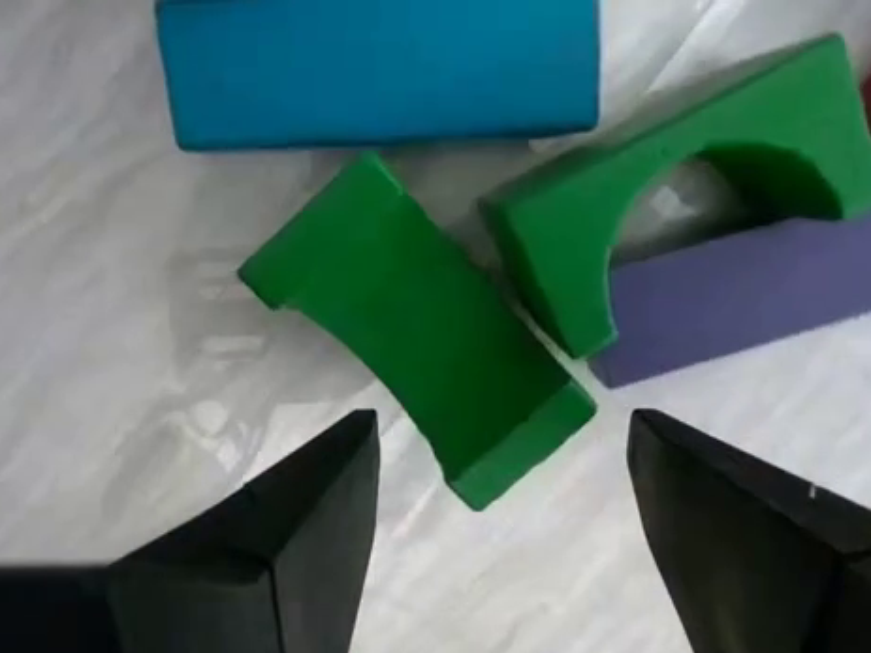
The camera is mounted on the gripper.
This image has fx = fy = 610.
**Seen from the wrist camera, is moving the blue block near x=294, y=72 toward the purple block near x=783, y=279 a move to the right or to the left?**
right

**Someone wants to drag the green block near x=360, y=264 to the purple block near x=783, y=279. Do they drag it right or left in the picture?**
right

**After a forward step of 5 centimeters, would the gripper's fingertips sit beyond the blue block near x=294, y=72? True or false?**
true

